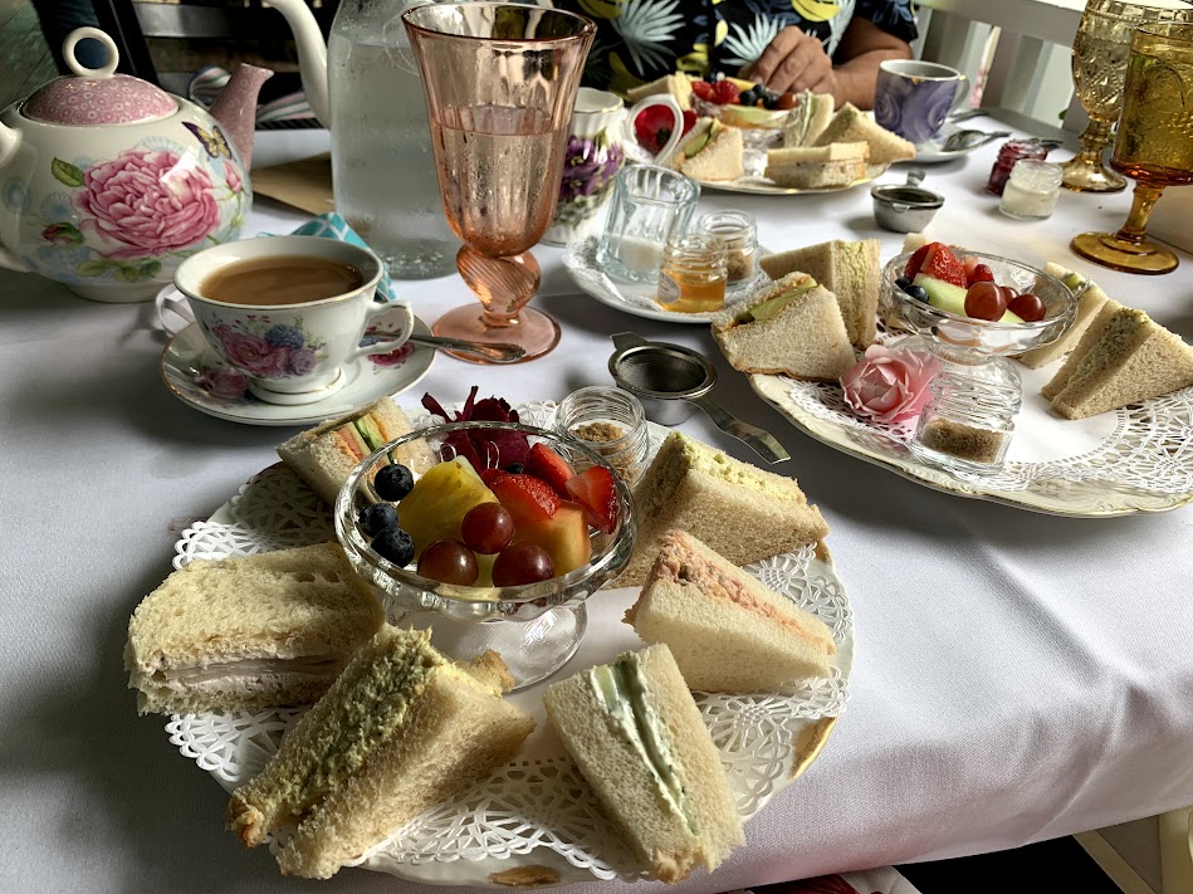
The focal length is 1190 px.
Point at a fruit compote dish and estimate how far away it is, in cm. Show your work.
Position in the image: (488, 537)
Edges: (337, 499), (619, 572)
Span in pixels = sqrt((619 - 337)^2 + (572 - 499)^2) = 291 px
Physical span: about 11.0 cm
Depth = focal length * physical span / span in pixels = 1190 * 11.0 / 291 = 45.0 cm
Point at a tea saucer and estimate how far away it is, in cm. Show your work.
Position in the image: (247, 409)
Edges: (166, 384), (425, 374)
Span in pixels = sqrt((425 - 166)^2 + (384 - 374)^2) = 259 px
Physical span: about 12.9 cm
Depth = focal length * physical span / span in pixels = 1190 * 12.9 / 259 = 59.3 cm
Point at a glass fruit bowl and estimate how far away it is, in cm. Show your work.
Position in the image: (488, 607)
Edges: (352, 474), (586, 618)
Span in pixels = sqrt((586 - 352)^2 + (618 - 474)^2) = 275 px
Physical span: about 10.4 cm
Depth = focal length * physical span / span in pixels = 1190 * 10.4 / 275 = 45.0 cm
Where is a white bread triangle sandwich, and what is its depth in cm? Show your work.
Position in the image: (379, 751)
Edges: (245, 844), (504, 665)
Span in pixels = sqrt((504 - 245)^2 + (844 - 665)^2) = 315 px
Physical span: about 10.4 cm
Depth = focal length * physical span / span in pixels = 1190 * 10.4 / 315 = 39.3 cm
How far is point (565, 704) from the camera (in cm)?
40.8
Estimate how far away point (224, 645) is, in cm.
41.6
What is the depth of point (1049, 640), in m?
0.490
